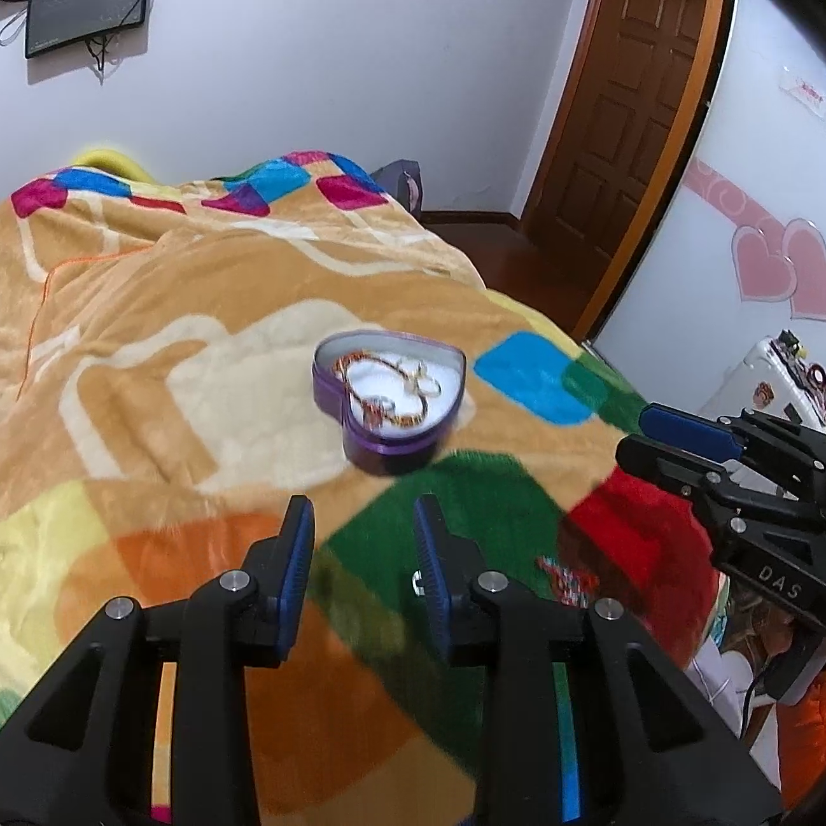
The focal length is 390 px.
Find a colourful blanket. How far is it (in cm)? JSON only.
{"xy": [140, 425], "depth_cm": 22.3}
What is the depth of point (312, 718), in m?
0.12
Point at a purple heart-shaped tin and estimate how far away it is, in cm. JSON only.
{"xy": [384, 448], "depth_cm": 21.0}
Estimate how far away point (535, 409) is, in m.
0.27
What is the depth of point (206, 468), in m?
0.22
